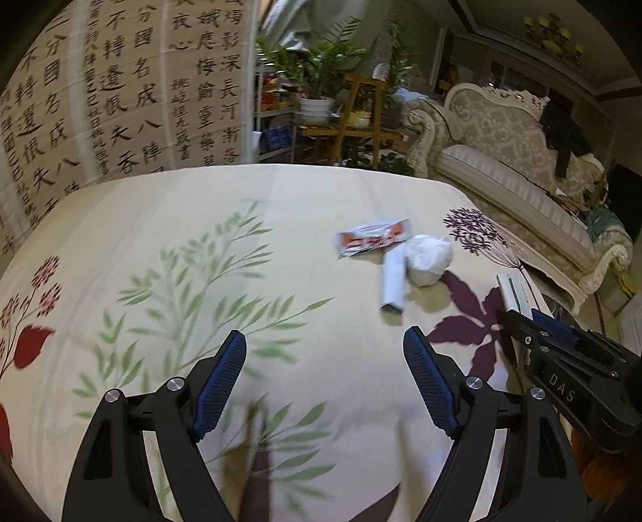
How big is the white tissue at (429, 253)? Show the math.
True span ≈ 4.0 cm
Endpoints: (427, 234), (433, 283)
Span in the image = √((433 − 427)² + (283 − 234)²) = 49 px
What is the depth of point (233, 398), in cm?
12.2
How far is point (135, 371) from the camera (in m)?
0.117
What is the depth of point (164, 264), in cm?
18.5
